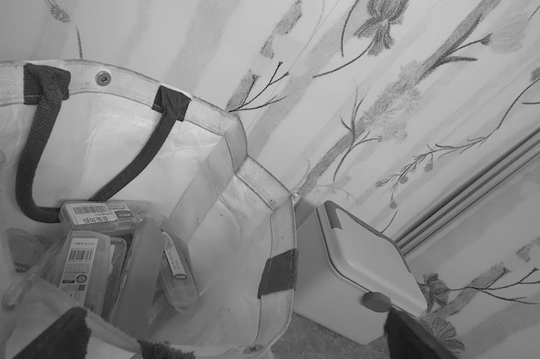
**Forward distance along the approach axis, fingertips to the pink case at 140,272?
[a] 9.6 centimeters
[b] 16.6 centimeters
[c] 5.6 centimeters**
[b]

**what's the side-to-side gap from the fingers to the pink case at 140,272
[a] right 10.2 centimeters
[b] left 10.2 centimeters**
[b]

